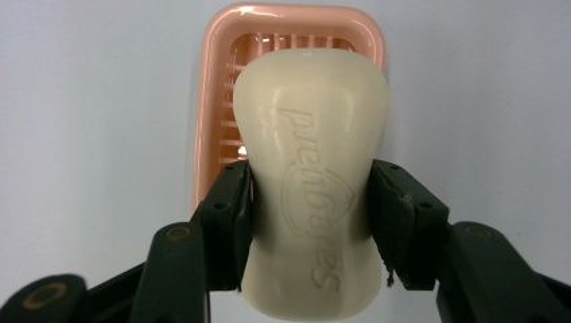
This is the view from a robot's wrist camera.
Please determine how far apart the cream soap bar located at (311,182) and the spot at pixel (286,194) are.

0.8 cm

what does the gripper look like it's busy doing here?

handling a bar of soap

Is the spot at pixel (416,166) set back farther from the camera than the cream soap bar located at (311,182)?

yes

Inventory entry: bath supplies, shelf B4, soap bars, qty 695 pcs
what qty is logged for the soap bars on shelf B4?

695 pcs

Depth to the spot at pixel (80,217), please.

19.8 cm

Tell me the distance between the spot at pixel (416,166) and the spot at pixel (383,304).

8.6 cm

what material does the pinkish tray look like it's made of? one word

plastic

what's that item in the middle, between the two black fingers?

a cream bar of soap

